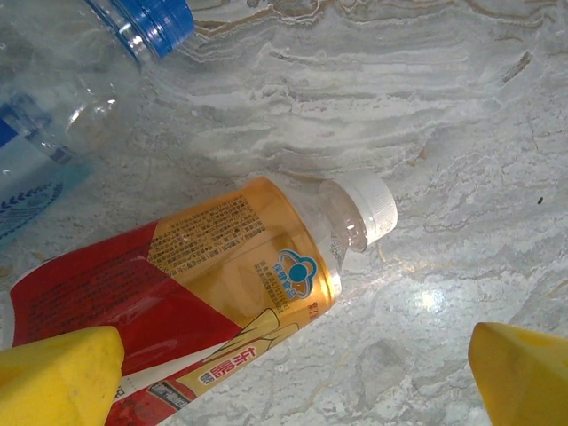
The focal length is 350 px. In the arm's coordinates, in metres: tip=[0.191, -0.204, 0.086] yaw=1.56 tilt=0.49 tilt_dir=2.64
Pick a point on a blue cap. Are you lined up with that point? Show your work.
Blue cap: at (169, 24)
Spot straight below the gripper: (279, 323)
Error right in the picture: about -0.034 m
Error up in the picture: about 0.099 m
Picture right, in the arm's axes = (cos(yaw), sin(yaw)) = (cos(1.56), sin(1.56)) = (0.011, 1.000)
Picture up, in the arm's axes = (-sin(yaw), cos(yaw)) = (-1.000, 0.011)
Move = error right * picture right + error up * picture up = -0.034 * (0.011, 1.000) + 0.099 * (-1.000, 0.011) = (-0.099, -0.033) m
Goal = tip + move = (0.191, -0.204) + (-0.099, -0.033) = (0.092, -0.237) m
Length of the move = sqrt((-0.099)^2 + (-0.033)^2) = 0.104 m
Lined up (within 0.02 m)? 0.104 >= 0.02, so no
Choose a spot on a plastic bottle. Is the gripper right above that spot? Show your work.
Plastic bottle: at (205, 284)
Spot straight below the gripper: (279, 323)
Error right in the picture: about -0.022 m
Error up in the picture: about 0.015 m
Picture right, in the arm's axes = (cos(yaw), sin(yaw)) = (cos(1.56), sin(1.56)) = (0.011, 1.000)
Picture up, in the arm's axes = (-sin(yaw), cos(yaw)) = (-1.000, 0.011)
Move = error right * picture right + error up * picture up = -0.022 * (0.011, 1.000) + 0.015 * (-1.000, 0.011) = (-0.015, -0.022) m
Goal = tip + move = (0.191, -0.204) + (-0.015, -0.022) = (0.176, -0.226) m
Length of the move = sqrt((-0.015)^2 + (-0.022)^2) = 0.027 m
Lined up (within 0.02 m)? 0.027 >= 0.02, so no
